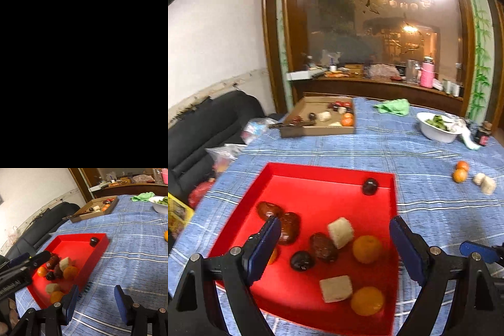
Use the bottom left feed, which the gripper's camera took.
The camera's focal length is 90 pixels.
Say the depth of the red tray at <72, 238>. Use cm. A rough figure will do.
33 cm
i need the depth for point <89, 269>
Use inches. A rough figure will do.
8 in
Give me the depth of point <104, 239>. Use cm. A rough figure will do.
23 cm
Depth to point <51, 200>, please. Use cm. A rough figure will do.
127 cm
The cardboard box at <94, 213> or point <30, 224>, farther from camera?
point <30, 224>
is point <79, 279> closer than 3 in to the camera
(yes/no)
no
